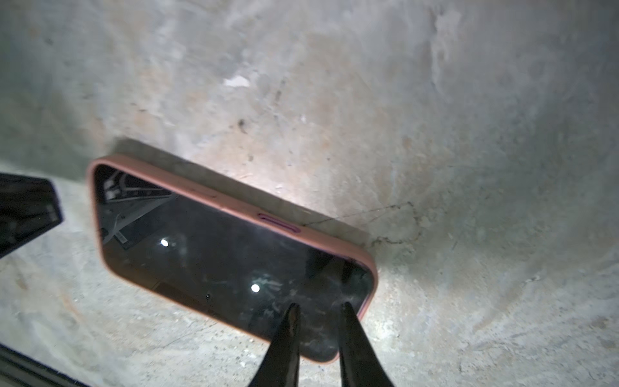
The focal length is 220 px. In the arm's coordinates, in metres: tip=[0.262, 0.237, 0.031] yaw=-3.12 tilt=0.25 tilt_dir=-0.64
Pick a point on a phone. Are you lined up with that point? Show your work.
Phone: pixel (218, 264)
Spot straight below the gripper: (322, 289)
Offset right in the picture ~ -0.056 m
Offset up in the picture ~ 0.005 m
Picture right, in the arm's axes = (cos(yaw), sin(yaw)) = (cos(-3.12), sin(-3.12)) = (-1.000, -0.022)
Picture up, in the arm's axes = (-sin(yaw), cos(yaw)) = (0.022, -1.000)
Move = offset right * picture right + offset up * picture up = -0.056 * (-1.000, -0.022) + 0.005 * (0.022, -1.000) = (0.056, -0.004) m
Goal = tip + move = (0.262, 0.237) + (0.056, -0.004) = (0.318, 0.233) m
Distance to move = sqrt(0.056**2 + (-0.004)**2) = 0.056 m
Lined up (within 0.02 m)? 0.056 >= 0.02, so no
